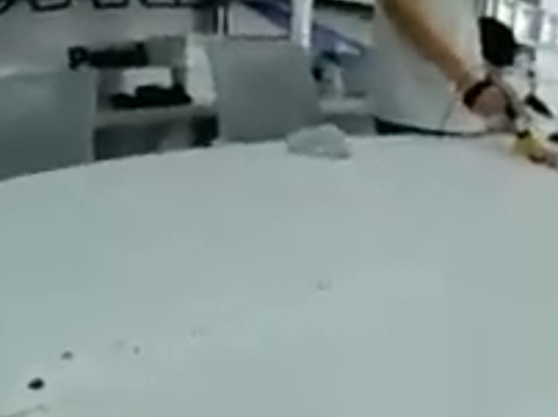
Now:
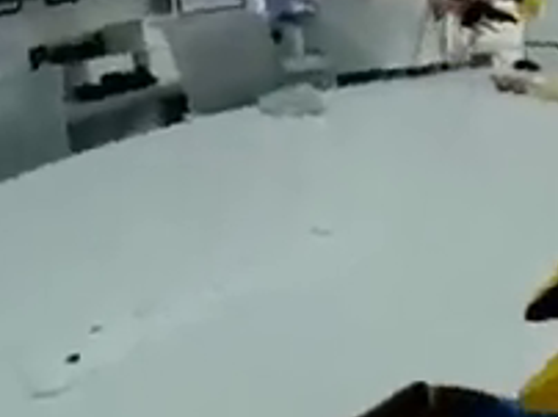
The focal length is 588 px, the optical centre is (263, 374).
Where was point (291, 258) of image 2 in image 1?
[289, 310]
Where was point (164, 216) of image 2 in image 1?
[167, 244]
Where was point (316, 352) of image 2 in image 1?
out of view
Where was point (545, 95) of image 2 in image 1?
out of view
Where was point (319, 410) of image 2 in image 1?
out of view
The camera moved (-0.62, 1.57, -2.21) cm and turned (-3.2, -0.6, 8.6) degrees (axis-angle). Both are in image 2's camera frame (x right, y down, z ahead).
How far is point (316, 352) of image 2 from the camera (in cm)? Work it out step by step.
In image 1: out of view, so can't triangulate
Depth ~ 31.8 cm
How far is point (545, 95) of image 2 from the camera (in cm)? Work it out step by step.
In image 1: out of view, so can't triangulate
Depth ~ 107.7 cm
